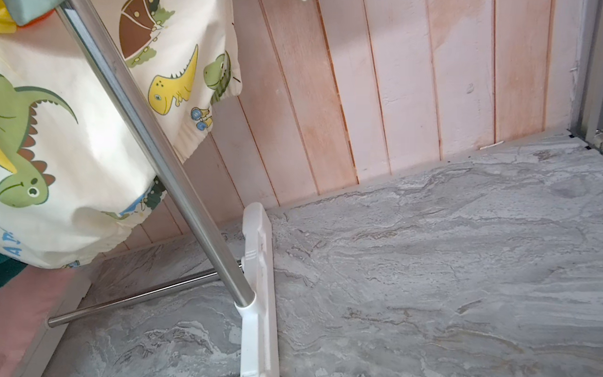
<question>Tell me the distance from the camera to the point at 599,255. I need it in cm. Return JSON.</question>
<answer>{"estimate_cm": 35.3}</answer>
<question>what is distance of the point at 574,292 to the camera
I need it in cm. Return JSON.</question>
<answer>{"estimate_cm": 32.7}</answer>
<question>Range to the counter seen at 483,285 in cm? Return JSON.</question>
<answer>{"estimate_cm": 34.6}</answer>
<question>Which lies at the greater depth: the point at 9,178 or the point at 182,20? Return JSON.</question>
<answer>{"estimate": "point at 182,20"}</answer>
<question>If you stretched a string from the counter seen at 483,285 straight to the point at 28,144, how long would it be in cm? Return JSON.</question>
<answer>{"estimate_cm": 40.5}</answer>
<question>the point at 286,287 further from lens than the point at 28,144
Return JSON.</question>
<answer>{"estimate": true}</answer>
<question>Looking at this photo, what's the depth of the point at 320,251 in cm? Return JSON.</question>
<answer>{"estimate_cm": 43.7}</answer>
